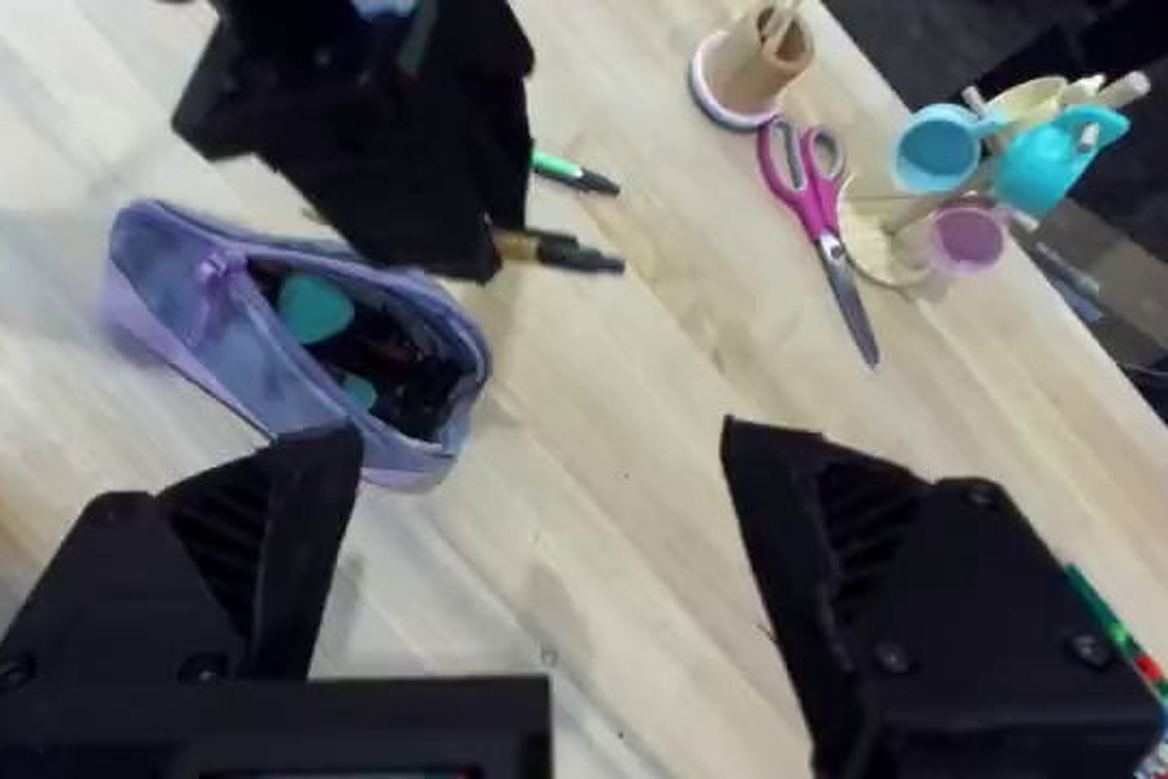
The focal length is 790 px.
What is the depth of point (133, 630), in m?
0.112
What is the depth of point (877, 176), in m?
0.650
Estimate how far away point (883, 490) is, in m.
0.144
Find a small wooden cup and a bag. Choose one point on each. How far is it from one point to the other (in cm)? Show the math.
Small wooden cup: at (749, 68), depth ≈ 57.1 cm
Bag: at (301, 358), depth ≈ 38.5 cm
Gap in the image plane ≈ 34.2 cm
Depth gap = 57.1 − 38.5 = 18.6 cm
Distance = √(gap in the image plane² + depth gap²) = √(34.2² + 18.6²) = 38.9 cm
